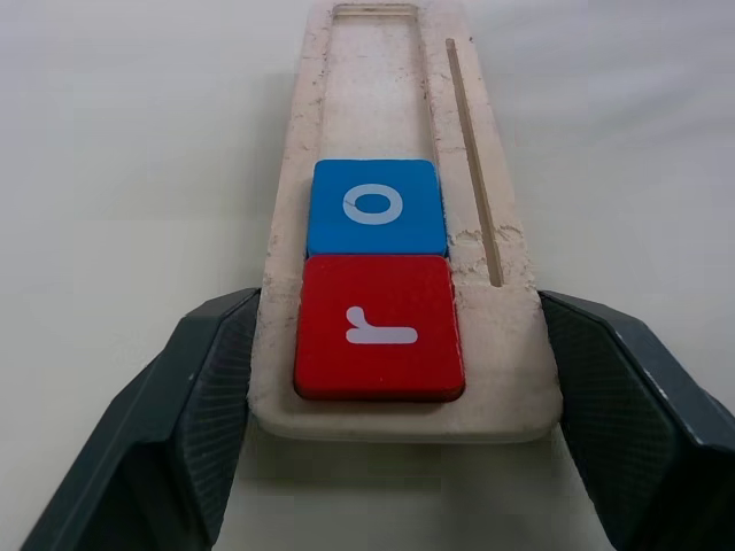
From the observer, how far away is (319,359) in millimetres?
81

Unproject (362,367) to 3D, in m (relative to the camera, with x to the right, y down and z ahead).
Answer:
(-0.001, 0.016, 0.081)

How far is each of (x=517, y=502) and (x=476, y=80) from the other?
0.394 feet

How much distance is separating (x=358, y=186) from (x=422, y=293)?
0.033m

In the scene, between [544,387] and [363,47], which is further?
[363,47]

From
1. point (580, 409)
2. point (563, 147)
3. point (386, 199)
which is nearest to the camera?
point (580, 409)

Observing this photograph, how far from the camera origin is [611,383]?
0.070 metres

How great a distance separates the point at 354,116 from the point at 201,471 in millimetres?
108

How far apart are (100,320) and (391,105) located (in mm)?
102

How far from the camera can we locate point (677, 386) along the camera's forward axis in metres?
0.063

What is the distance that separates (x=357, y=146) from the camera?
130 millimetres

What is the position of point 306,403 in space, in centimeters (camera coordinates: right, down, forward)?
(-1.1, 2.3, 8.2)

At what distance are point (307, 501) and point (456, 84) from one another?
0.129 metres

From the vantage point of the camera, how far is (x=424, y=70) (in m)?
0.149

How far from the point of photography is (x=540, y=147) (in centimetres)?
15.4

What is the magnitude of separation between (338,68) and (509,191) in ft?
0.246

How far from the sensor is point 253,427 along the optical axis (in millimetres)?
99

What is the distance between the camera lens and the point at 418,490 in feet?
0.300

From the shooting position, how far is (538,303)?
96 millimetres

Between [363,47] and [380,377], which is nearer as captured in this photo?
[380,377]

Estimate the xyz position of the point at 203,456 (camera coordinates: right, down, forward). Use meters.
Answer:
(-0.024, 0.026, 0.065)

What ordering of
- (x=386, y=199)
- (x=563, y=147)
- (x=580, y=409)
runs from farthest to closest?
(x=563, y=147), (x=386, y=199), (x=580, y=409)

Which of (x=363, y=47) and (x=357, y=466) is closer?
(x=357, y=466)
